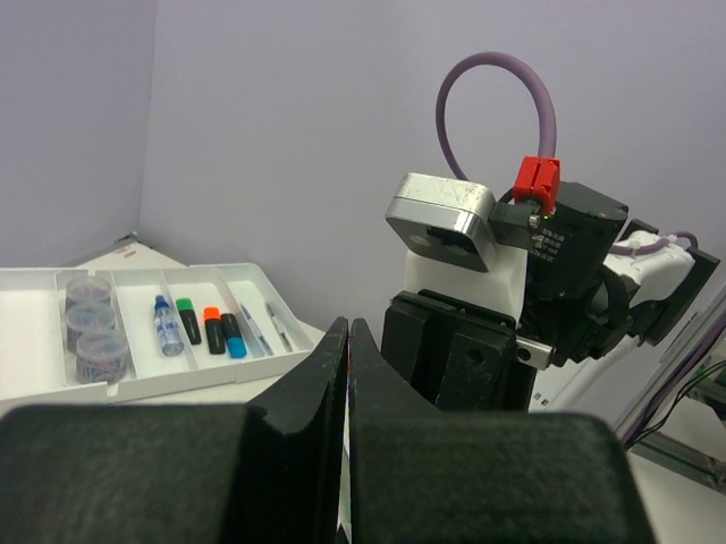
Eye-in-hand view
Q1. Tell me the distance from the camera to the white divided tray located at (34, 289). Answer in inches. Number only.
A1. 27.1

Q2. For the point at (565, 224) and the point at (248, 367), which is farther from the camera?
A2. point at (248, 367)

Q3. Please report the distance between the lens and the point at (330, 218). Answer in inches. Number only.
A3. 31.9

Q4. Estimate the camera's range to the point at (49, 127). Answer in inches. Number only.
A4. 26.1

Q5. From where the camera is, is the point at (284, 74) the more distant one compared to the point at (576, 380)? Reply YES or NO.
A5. YES.

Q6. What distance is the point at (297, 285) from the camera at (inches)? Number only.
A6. 34.9

